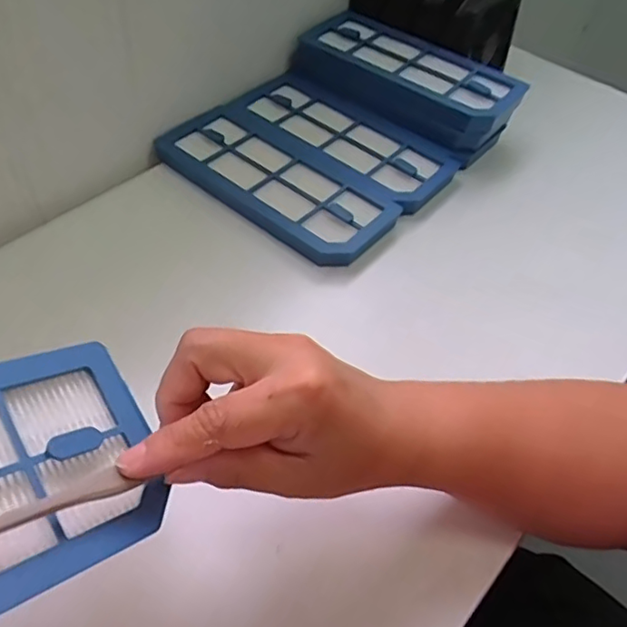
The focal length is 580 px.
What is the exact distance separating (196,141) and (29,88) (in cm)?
15.2

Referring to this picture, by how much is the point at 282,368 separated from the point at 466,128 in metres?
0.370

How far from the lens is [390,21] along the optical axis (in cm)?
60.0

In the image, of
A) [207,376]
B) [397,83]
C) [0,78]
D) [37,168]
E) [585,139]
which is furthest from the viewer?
[585,139]

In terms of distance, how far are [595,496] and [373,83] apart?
402mm

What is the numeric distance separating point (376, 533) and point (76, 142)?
1.165 feet

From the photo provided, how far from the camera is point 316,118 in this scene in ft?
1.804

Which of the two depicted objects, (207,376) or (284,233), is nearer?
(207,376)

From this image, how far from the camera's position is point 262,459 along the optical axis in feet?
0.757

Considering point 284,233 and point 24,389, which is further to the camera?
point 284,233

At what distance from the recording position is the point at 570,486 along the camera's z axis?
28.9 centimetres

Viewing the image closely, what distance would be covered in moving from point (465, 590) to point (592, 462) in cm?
9.4

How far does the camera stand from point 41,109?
0.405 m

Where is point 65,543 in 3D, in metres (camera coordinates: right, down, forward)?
(-0.088, 0.081, 0.198)

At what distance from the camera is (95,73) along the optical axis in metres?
0.422

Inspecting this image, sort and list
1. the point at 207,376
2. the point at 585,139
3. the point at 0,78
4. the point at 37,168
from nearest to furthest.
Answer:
1. the point at 207,376
2. the point at 0,78
3. the point at 37,168
4. the point at 585,139

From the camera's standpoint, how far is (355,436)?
0.764 feet

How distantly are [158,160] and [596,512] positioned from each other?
1.388 feet

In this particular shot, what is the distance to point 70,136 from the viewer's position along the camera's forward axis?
43.2 centimetres

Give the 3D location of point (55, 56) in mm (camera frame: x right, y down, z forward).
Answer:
(-179, -178, 394)

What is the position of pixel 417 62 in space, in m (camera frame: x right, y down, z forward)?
(0.098, -0.238, 0.562)

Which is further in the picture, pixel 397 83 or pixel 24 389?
pixel 397 83

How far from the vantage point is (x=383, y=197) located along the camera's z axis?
1.588 ft
